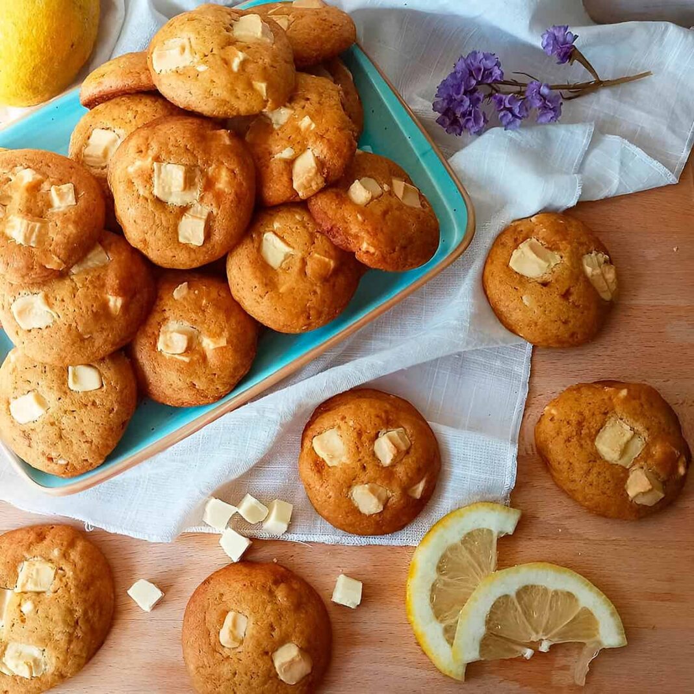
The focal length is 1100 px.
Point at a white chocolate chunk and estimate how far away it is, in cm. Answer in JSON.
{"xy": [533, 258], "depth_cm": 46.0}
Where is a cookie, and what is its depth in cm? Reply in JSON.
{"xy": [183, 191], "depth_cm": 41.2}
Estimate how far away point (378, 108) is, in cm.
47.1
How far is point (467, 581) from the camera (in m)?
0.462
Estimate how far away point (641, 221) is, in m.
0.487
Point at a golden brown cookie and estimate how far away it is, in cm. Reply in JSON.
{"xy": [614, 448], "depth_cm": 45.8}
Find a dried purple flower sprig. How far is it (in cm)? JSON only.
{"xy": [511, 93], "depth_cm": 48.0}
